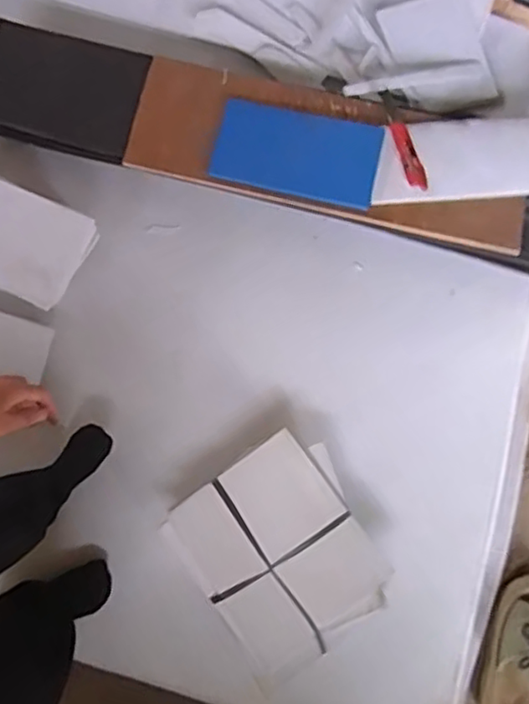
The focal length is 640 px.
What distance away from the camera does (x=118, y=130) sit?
1132 millimetres

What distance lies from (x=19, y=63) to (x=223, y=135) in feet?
1.336

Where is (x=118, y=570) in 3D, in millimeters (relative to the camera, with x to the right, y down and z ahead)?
(-245, 359, 1083)

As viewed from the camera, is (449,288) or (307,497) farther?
(449,288)

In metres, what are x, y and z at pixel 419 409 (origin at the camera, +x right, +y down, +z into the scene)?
(0.271, 0.097, 1.181)

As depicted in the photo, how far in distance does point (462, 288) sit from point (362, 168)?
28.5 cm

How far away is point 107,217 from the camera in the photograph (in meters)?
1.146

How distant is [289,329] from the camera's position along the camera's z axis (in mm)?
1205

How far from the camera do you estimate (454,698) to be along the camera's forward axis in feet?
3.665

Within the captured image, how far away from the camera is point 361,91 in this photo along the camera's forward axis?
3.780ft

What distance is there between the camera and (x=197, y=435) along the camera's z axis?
3.804 ft

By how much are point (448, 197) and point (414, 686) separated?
2.621 feet

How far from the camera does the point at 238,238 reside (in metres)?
1.188

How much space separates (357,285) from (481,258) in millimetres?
223

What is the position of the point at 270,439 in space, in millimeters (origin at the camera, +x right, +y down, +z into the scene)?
(7, 141, 1082)

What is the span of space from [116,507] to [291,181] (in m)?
0.653

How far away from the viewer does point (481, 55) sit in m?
1.270

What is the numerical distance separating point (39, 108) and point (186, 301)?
17.95 inches

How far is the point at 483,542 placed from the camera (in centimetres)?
111.1

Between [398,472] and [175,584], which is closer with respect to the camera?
[175,584]
